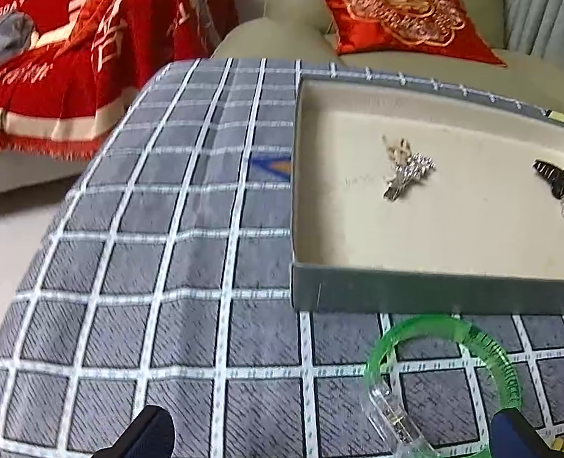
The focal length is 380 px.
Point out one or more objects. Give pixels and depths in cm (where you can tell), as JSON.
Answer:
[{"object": "silver brooch", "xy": [406, 170], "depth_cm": 25.6}, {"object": "black hair clip", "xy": [554, 177], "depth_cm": 25.5}, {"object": "shallow tray", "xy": [485, 296], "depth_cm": 16.4}, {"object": "green bangle", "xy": [439, 394]}, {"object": "red-draped sofa", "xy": [56, 94], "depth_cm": 77.2}]

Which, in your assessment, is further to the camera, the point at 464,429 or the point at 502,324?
the point at 502,324

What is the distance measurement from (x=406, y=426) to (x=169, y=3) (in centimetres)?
85.7

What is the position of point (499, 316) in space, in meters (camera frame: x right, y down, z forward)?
(0.118, 0.044, 0.178)

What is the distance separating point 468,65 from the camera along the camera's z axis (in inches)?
28.89

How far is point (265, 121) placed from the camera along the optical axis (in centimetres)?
31.6

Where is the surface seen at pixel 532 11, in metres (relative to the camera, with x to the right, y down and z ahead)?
(0.793, -0.800, 0.927)

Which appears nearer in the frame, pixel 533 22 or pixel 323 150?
pixel 323 150

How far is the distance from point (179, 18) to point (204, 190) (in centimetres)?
65.8

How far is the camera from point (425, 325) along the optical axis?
169 millimetres

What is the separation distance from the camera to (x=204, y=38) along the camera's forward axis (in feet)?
2.462

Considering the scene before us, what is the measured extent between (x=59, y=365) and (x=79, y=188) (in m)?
0.136

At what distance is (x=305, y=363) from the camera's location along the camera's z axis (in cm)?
16.2

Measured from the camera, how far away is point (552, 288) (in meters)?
0.157

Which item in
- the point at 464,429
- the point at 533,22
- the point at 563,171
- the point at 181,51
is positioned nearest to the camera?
the point at 464,429

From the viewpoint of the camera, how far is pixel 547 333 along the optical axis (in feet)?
0.552

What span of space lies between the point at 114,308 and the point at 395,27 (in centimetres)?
84.8

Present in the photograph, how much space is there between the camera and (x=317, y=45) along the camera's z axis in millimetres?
718
